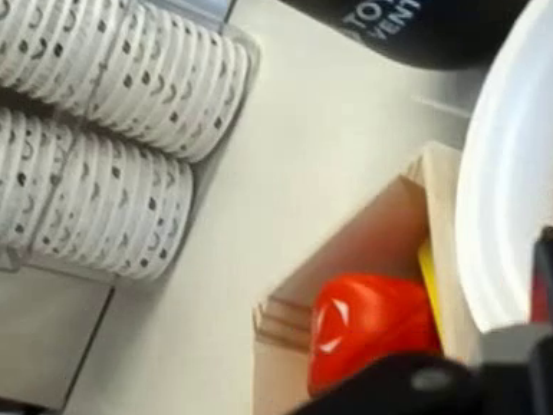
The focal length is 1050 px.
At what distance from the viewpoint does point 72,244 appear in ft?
2.376

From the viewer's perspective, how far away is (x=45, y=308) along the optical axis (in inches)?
33.00

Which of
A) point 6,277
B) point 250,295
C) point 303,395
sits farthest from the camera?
point 6,277

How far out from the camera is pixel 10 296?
82.5cm

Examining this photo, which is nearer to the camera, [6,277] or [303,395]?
[303,395]

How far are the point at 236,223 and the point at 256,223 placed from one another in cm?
3.1

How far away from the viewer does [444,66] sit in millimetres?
446

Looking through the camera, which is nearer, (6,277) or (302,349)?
(302,349)

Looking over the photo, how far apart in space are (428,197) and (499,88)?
0.045m

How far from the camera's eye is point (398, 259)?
1.377 feet

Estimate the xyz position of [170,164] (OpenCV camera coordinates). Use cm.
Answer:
(-7.2, -3.0, 74.7)

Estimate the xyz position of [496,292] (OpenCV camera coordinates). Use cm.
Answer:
(6.9, 2.7, 32.6)

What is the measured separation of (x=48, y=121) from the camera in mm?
719

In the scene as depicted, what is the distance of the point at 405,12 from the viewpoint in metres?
0.414

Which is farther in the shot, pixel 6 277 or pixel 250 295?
pixel 6 277

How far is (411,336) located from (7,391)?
21.69 inches

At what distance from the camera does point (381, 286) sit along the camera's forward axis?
394 mm

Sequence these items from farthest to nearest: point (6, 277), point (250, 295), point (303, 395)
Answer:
point (6, 277) > point (250, 295) > point (303, 395)

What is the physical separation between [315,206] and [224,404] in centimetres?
12.7

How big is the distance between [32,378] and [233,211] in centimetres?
27.6

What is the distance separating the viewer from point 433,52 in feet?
1.421

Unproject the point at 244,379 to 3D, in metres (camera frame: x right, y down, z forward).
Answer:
(-0.016, 0.096, 0.593)

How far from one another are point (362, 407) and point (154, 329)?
25.33 inches
